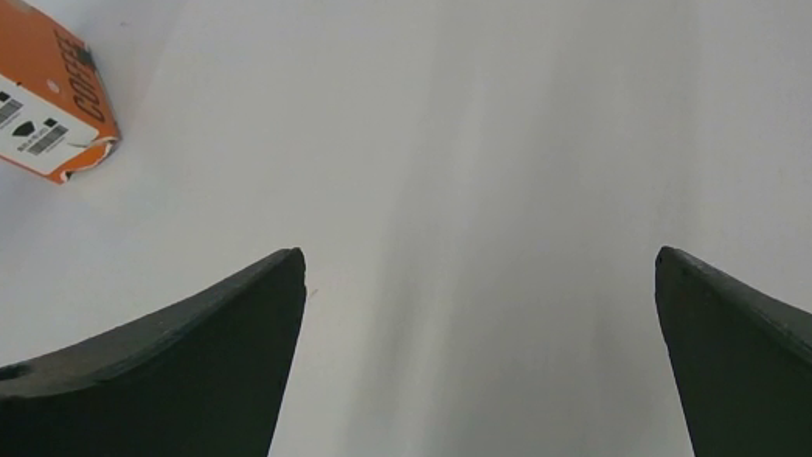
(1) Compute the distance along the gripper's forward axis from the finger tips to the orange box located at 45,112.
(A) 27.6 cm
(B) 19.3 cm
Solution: (B) 19.3 cm
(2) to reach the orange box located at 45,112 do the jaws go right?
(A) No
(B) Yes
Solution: (A) No
